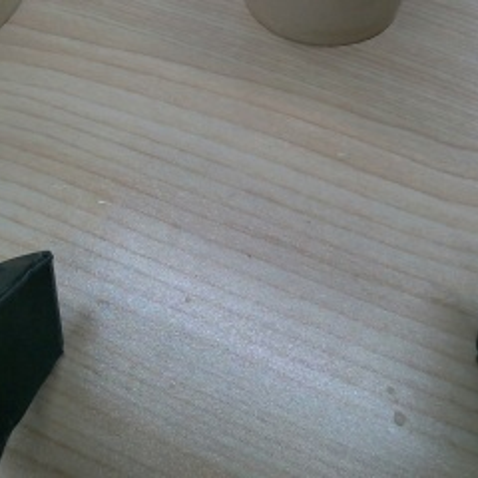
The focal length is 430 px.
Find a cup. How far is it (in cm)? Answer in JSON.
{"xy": [313, 22], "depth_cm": 13.2}
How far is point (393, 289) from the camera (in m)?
0.104
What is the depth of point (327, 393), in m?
0.094
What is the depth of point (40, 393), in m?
0.094
